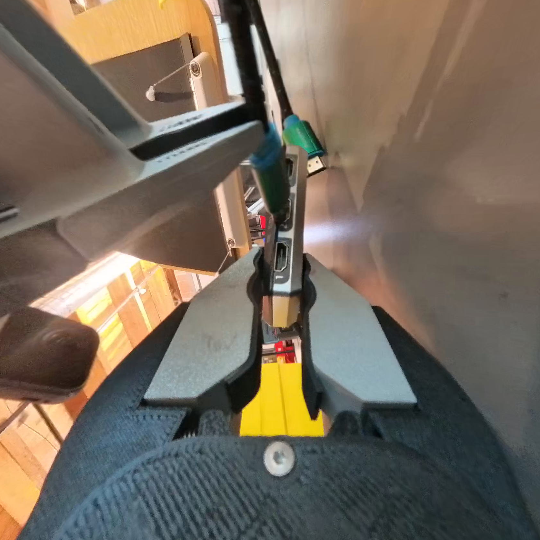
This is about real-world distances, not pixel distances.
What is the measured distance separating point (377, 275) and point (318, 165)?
0.09 meters

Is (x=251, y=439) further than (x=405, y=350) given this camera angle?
No

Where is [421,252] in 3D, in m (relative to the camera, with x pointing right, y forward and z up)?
(0.045, 0.075, 0.005)

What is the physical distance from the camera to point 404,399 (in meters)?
0.06

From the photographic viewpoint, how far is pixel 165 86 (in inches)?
12.45

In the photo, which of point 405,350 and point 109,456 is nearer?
point 109,456

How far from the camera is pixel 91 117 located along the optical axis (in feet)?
0.23

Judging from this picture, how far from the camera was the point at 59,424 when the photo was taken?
307.9 centimetres

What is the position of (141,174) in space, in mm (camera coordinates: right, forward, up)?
(-36, 76, 27)

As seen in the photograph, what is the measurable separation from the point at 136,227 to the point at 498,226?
9.0 cm

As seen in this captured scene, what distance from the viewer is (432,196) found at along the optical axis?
0.219ft

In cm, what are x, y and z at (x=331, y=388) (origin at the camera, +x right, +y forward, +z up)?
(1.6, 6.6, -3.1)

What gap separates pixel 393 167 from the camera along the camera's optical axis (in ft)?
0.28

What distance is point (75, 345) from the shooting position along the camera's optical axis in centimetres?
15.4

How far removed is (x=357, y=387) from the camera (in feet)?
0.21

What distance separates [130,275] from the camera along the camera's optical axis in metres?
4.31

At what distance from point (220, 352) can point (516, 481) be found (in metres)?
0.07

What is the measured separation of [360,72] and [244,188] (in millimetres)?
370

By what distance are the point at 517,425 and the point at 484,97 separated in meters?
0.07

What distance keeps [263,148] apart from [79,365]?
154mm
